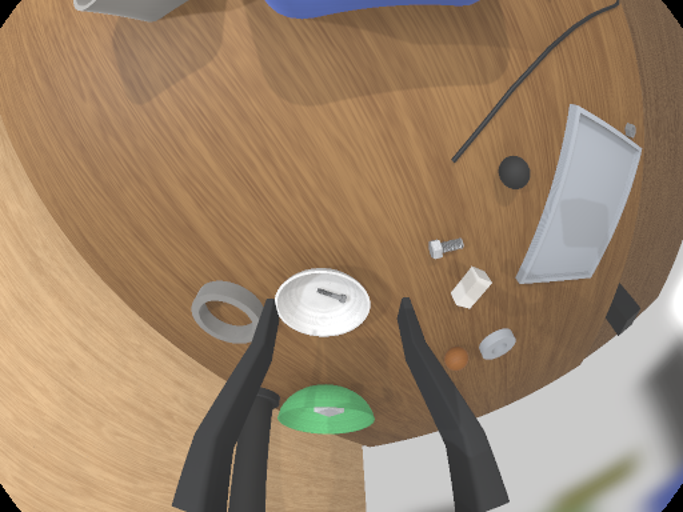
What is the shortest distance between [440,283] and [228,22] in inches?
14.10

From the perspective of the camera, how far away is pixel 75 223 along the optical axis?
0.228 meters

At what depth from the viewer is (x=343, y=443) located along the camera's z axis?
2.477 feet

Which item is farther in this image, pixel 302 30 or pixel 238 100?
pixel 238 100

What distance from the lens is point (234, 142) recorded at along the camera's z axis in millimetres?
199

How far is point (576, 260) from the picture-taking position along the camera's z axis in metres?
0.287

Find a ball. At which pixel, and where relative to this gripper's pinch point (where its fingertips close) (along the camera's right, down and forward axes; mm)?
[514, 172], offset (160, -103, 65)

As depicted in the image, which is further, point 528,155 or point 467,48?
point 528,155

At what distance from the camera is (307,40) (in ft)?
0.497

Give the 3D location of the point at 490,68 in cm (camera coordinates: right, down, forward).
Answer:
(13.4, -16.9, 15.8)

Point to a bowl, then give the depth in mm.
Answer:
(320, 307), 314 mm

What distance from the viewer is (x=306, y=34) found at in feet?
0.485

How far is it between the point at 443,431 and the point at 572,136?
30.5 centimetres

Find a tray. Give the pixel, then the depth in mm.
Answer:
(582, 200), 227 mm

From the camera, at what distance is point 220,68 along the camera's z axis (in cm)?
15.8

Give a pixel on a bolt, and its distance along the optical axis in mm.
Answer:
[443,247], 255 mm

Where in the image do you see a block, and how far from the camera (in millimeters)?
[471,287], 278 millimeters

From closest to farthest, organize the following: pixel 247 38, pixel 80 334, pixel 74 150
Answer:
pixel 247 38 < pixel 74 150 < pixel 80 334

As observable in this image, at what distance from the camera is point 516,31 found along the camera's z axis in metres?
0.130

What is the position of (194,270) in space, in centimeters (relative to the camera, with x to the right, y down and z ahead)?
(-18.3, 1.7, 28.1)

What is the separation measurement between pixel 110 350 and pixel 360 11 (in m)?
0.554

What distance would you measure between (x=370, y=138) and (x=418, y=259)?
0.144m
